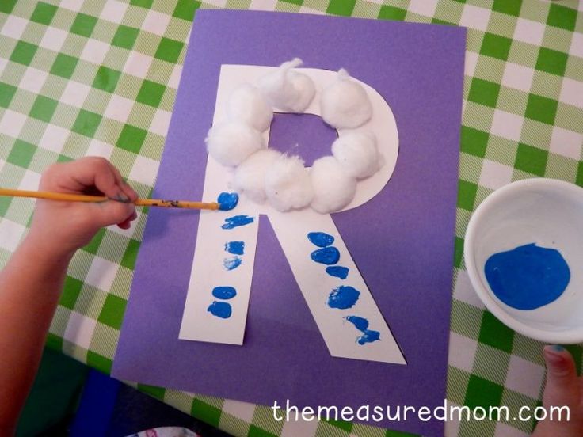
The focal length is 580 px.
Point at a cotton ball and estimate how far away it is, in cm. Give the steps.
Location: (345, 103)
Edges: (338, 71), (354, 127)
Size in the image = √((354 − 338)² + (127 − 71)²) = 58 px
True size ≈ 4.5 cm
Distance = focal length × true size / size in the image = 580 × 4.5 / 58 = 45.0 cm
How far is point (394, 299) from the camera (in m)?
0.427
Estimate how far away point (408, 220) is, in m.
0.439
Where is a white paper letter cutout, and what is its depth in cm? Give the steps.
Location: (288, 241)
Edges: (302, 70), (331, 355)
Size in the image = √((331 − 302)² + (355 − 70)²) = 286 px
True size ≈ 21.9 cm
Distance = focal length × true size / size in the image = 580 × 21.9 / 286 = 44.4 cm
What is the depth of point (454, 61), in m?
0.466
